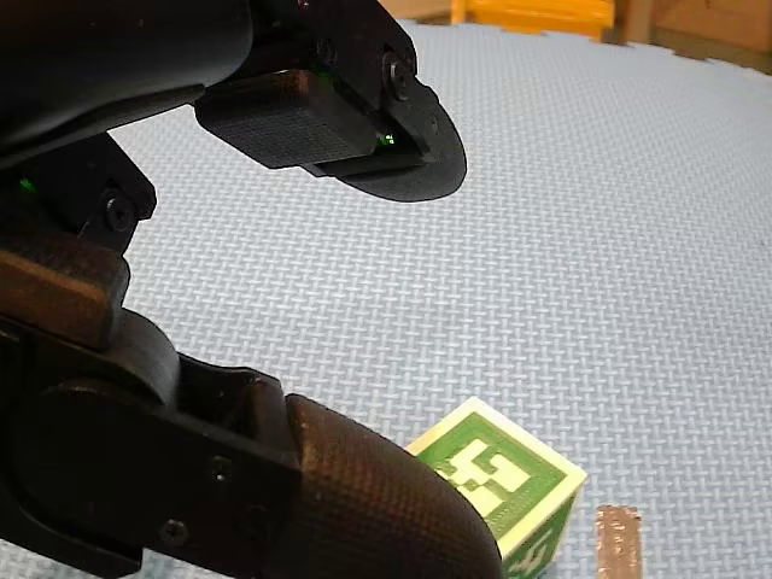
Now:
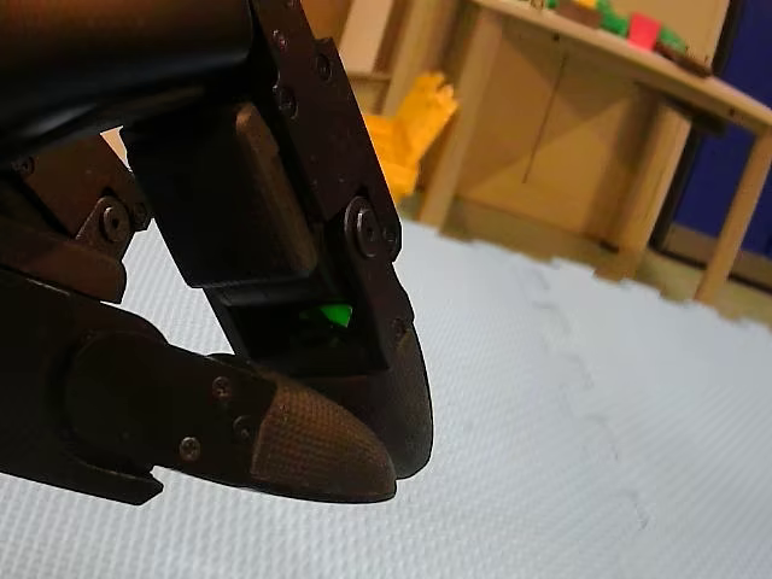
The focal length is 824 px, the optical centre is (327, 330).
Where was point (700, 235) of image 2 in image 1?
out of view
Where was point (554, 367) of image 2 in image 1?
out of view
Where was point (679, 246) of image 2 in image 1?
out of view
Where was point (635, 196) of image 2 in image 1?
out of view
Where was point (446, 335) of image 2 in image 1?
[709, 156]
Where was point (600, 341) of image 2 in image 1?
out of view
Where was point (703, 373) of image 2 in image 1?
out of view
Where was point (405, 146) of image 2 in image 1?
out of view
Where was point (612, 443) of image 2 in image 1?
out of view
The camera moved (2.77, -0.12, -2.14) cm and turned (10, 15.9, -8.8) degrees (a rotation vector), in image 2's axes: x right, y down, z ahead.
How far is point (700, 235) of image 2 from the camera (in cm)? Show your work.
Match in image 1: out of view, so can't triangulate
Depth by eye ≈ 302.2 cm
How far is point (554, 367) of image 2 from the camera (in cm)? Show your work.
Match in image 1: out of view, so can't triangulate
Depth by eye ≈ 40.1 cm
